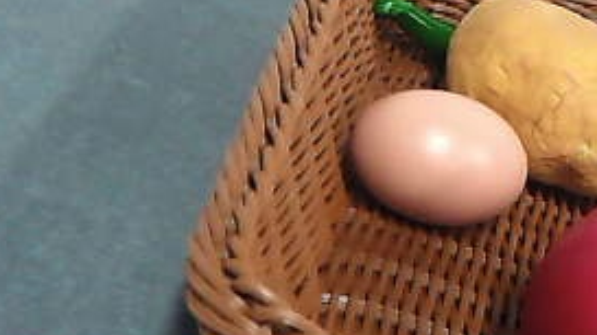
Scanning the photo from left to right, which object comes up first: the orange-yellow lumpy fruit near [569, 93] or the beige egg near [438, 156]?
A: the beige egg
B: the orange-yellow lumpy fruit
A
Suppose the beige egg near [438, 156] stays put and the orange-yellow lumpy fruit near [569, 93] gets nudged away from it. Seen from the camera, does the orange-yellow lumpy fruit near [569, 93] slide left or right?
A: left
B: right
B
